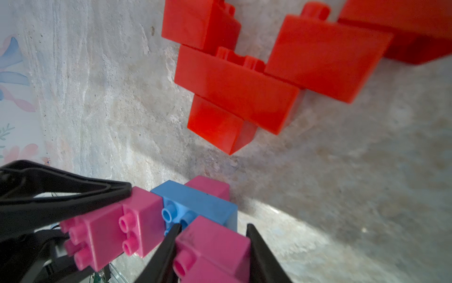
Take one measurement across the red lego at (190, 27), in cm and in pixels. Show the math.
True size ≈ 4.4 cm
Edges: (162, 27), (240, 27)
Apparent size = 240 − 162 = 78 px
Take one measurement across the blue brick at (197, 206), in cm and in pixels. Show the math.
True size ≈ 4.7 cm
Edges: (163, 207), (236, 205)
Apparent size = √((236 − 163)² + (207 − 205)²) = 73 px
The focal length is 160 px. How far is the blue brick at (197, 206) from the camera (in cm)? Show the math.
Distance = focal length × true size / apparent size = 160 × 4.7 / 73 = 10.3 cm
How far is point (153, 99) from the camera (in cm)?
15.3
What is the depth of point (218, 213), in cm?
9.5
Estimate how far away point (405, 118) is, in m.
0.067
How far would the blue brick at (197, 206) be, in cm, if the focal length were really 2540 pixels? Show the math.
Distance = focal length × true size / apparent size = 2540 × 4.7 / 73 = 163.5 cm
